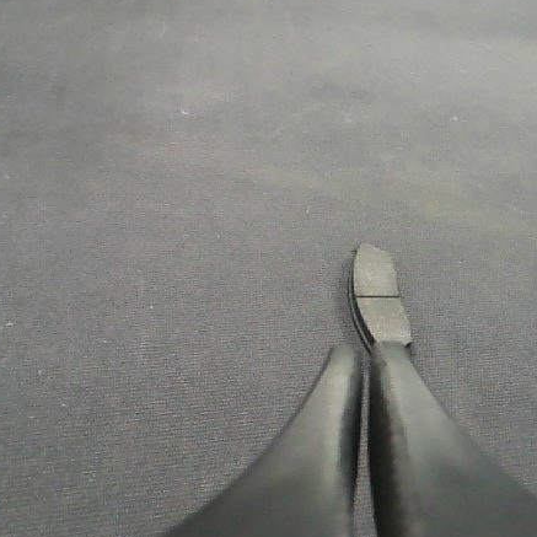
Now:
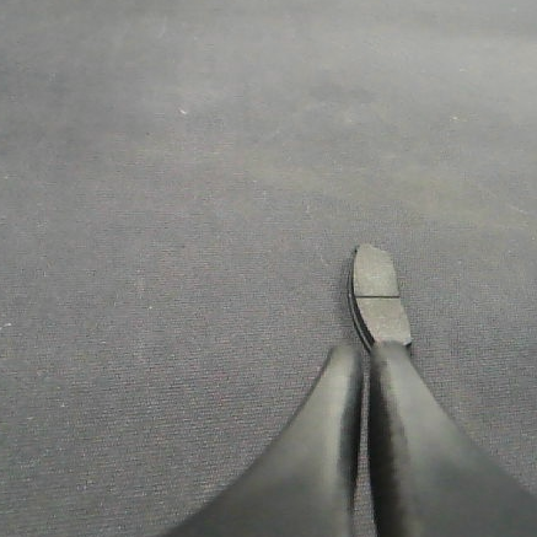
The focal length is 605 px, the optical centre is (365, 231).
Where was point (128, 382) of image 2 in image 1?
[129, 382]
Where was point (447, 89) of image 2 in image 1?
[448, 89]
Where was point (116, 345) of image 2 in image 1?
[116, 345]
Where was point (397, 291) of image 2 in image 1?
[397, 291]
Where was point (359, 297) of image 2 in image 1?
[359, 297]
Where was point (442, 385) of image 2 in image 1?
[442, 384]
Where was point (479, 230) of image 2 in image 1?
[479, 230]
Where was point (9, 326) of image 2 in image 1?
[10, 325]
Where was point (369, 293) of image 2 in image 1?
[369, 292]
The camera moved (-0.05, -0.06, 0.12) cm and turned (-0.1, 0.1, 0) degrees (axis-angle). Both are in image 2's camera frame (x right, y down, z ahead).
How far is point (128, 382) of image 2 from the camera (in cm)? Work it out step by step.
In image 1: (129, 382)
Lens distortion: small
Without the rotation = (129, 382) rotated by (0.1, -0.1, 0) degrees = (128, 381)
Shift in y = 381 - 382 = -1 px, too small to triangulate
Depth by eye ≈ 35.4 cm
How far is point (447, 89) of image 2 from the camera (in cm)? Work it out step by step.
In image 1: (448, 89)
Lens distortion: small
Without the rotation = (448, 89) rotated by (0.1, -0.1, 0) degrees = (447, 88)
Shift in y = 88 - 89 = -1 px, too small to triangulate
Depth by eye ≈ 70.5 cm
